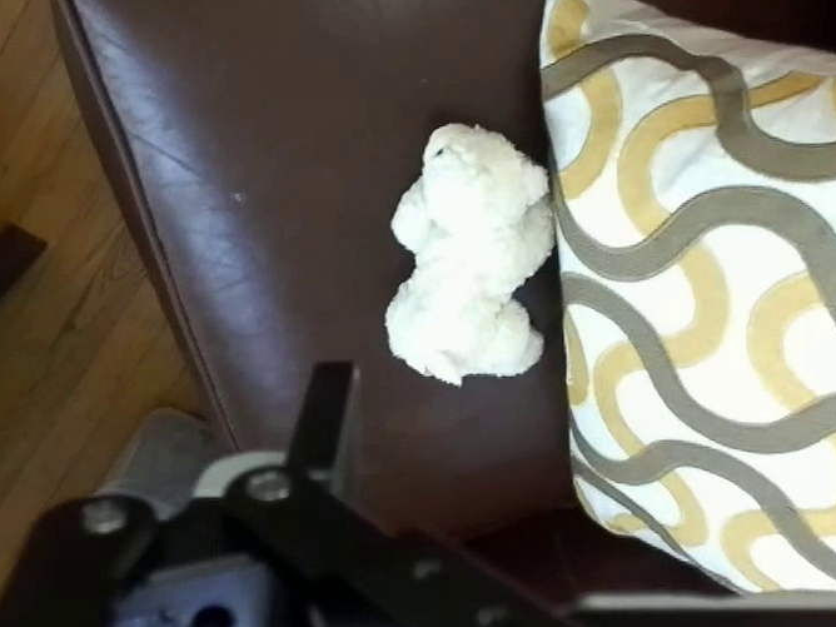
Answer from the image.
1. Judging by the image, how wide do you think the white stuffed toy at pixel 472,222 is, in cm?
8.8 centimetres.
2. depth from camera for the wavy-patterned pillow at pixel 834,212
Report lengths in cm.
47.1 centimetres.
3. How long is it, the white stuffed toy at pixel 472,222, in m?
0.162 metres.
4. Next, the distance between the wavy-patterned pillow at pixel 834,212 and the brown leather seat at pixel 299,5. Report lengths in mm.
341 millimetres.
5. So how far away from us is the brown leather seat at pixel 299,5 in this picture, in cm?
58.3 centimetres.
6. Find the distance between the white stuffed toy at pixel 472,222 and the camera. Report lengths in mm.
570 millimetres.
